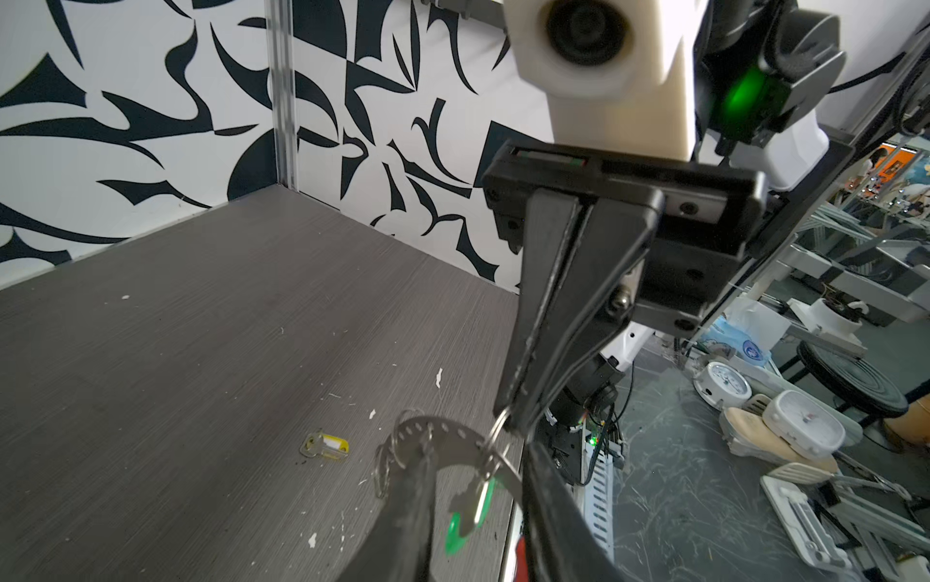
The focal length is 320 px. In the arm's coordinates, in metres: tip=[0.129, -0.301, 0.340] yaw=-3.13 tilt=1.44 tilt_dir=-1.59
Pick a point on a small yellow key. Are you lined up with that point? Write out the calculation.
Small yellow key: at (325, 446)
Going straight down, the gripper lands: below the image
Offset right in the image ≈ -0.101 m
Offset up in the image ≈ 0.167 m
Image right, in the arm's axes = (cos(yaw), sin(yaw)) = (cos(-3.13), sin(-3.13)) = (-1.000, -0.012)
Image up, in the arm's axes = (-sin(yaw), cos(yaw)) = (0.012, -1.000)
Move = offset right × image right + offset up × image up = -0.101 × (-1.000, -0.012) + 0.167 × (0.012, -1.000) = (0.103, -0.166) m
Goal = tip + move = (0.129, -0.301) + (0.103, -0.166) = (0.232, -0.467) m
Length of the move = √(0.103² + (-0.166)²) = 0.195 m
Lined up (within 0.02 m)? 0.195 ≥ 0.02, so no
